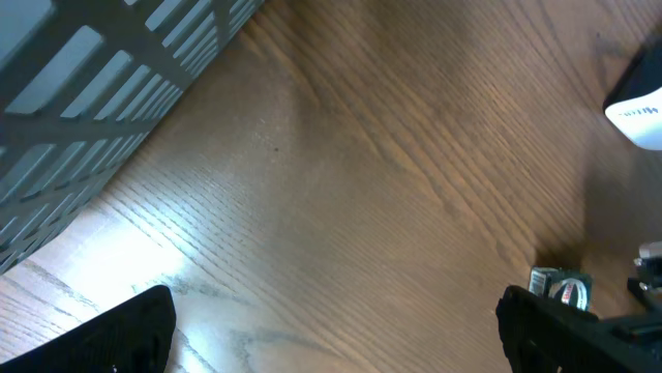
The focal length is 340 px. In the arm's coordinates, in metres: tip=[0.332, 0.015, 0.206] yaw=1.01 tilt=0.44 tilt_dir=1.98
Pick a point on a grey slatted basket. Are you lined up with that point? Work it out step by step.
Grey slatted basket: at (104, 58)
Going straight down, the gripper lands at: (271, 201)
Gap right in the picture ~ -0.068 m
Gap up in the picture ~ 0.074 m
Picture right, in the arm's axes = (cos(yaw), sin(yaw)) = (cos(1.01), sin(1.01)) = (0.532, 0.847)
Picture up, in the arm's axes = (-sin(yaw), cos(yaw)) = (-0.847, 0.532)
Move = gap right * picture right + gap up * picture up = -0.068 * (0.532, 0.847) + 0.074 * (-0.847, 0.532) = (-0.099, -0.018) m
Goal = tip + move = (0.332, 0.015) + (-0.099, -0.018) = (0.233, -0.003) m
Distance to move = sqrt((-0.099)**2 + (-0.018)**2) = 0.101 m
Lined up (within 0.02 m)? 0.101 >= 0.02, so no
